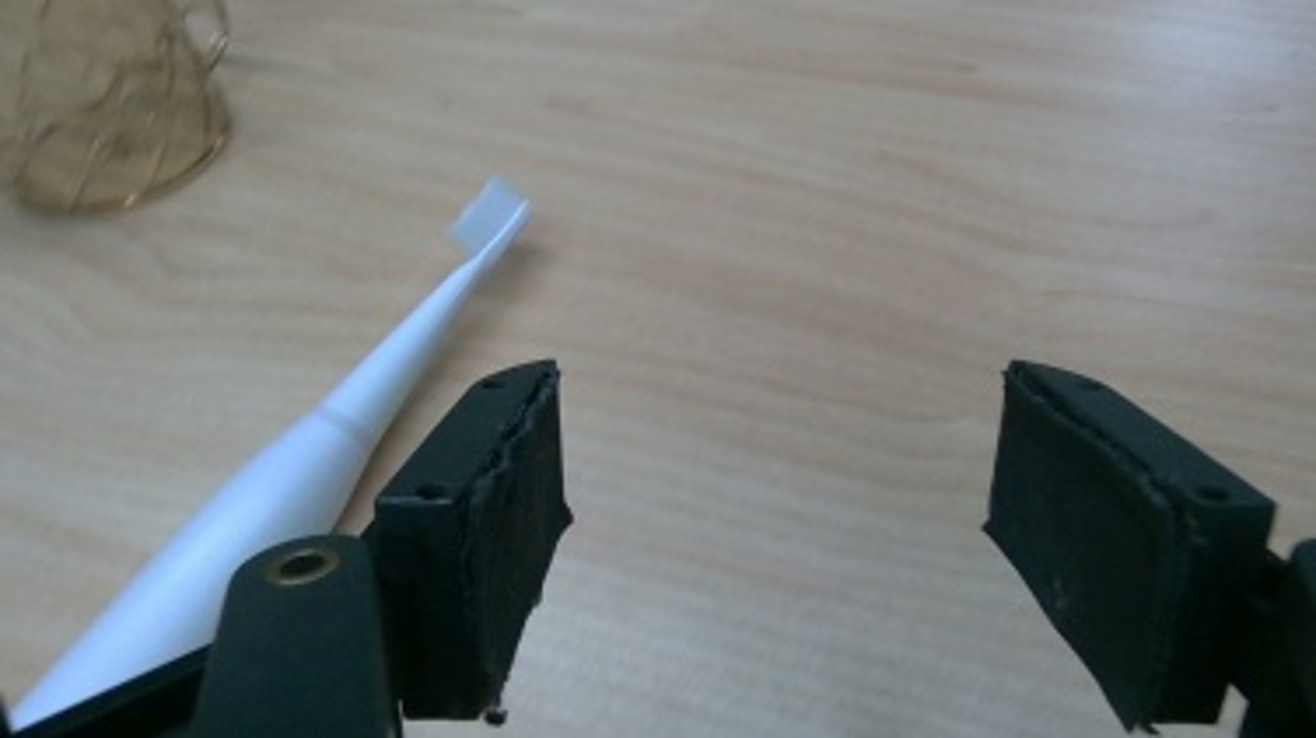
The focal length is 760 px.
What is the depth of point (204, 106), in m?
0.244
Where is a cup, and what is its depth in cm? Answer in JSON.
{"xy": [99, 15], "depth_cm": 20.8}
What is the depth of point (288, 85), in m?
0.278
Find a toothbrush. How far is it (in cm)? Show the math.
Location: (278, 501)
Opposite edges: (259, 452), (335, 520)
Size in pixels = sqrt((335 - 259)^2 + (520 - 452)^2) = 102 px
Real size: about 2.2 cm
Depth = focal length * real size / size in pixels = 760 * 2.2 / 102 = 16.4 cm
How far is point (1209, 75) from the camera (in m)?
0.264
